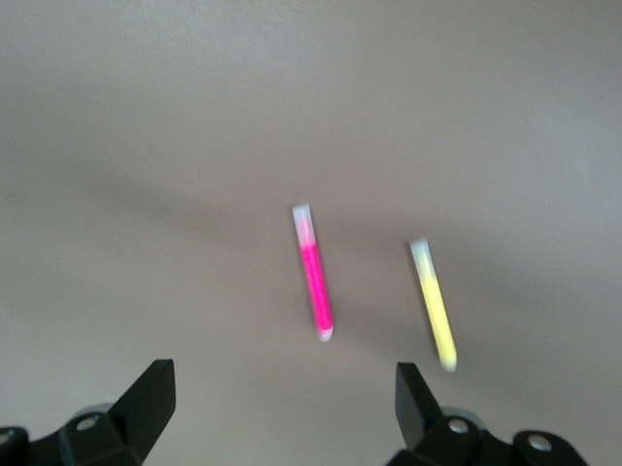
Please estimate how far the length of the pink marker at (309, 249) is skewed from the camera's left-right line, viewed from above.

roughly 79°

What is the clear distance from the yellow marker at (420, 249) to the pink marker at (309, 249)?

roughly 8 cm

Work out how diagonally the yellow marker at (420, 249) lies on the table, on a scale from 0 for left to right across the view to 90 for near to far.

roughly 72°

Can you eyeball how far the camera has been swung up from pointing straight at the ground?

roughly 16°

